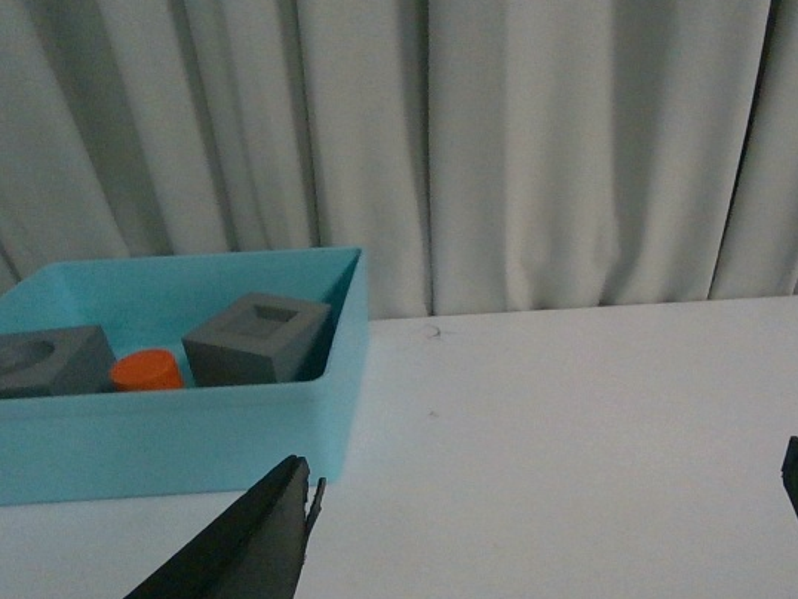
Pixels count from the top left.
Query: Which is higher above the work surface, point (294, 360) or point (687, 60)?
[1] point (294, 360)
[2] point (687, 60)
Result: 2
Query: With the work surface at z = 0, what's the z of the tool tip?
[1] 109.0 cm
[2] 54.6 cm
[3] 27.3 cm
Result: 3
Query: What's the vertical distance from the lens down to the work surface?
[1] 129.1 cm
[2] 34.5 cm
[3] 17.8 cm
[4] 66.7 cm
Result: 2
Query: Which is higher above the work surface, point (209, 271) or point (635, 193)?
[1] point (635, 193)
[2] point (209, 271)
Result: 1
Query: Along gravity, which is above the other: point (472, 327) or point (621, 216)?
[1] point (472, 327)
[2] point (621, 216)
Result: 2
